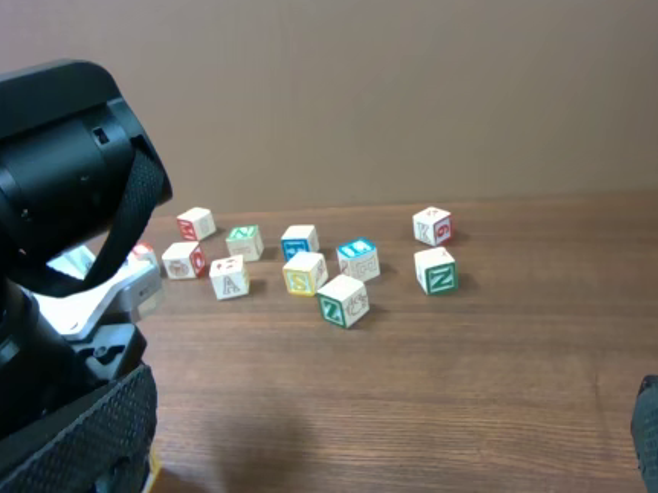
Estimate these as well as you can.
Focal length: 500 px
- What's the forward offset of the top cube near (432, 220) from the fingertips along the tool axis in mm?
- about 402 mm
- how far in front of the tool tip is the pale wooden cube near (306, 273), along the approach
[mm]
- about 327 mm
- Sideways move to line up with the pale wooden cube near (306, 273), please. [mm]
- left 86 mm
- In this wrist-cam shot, is the top cube near (432, 220) right of the fingers? (yes/no)
- yes
